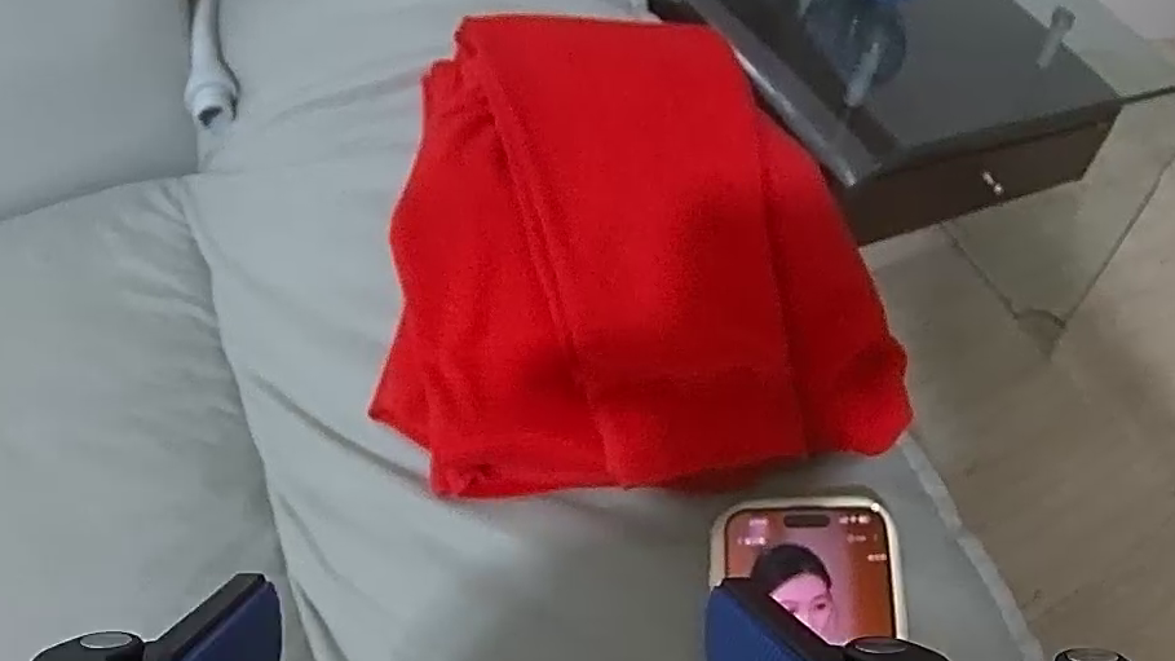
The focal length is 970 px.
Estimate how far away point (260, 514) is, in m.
0.491
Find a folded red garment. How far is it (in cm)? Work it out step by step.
Pixel: (641, 259)
Edge pixels: (393, 262), (854, 241)
Size in pixels = sqrt((854 - 393)^2 + (262 - 241)^2) = 461 px
True size ≈ 22.9 cm
Distance = focal length * true size / size in pixels = 970 * 22.9 / 461 = 48.2 cm
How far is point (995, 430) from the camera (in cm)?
97.2
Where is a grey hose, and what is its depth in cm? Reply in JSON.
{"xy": [208, 20], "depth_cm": 62.8}
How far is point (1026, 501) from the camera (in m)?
0.921
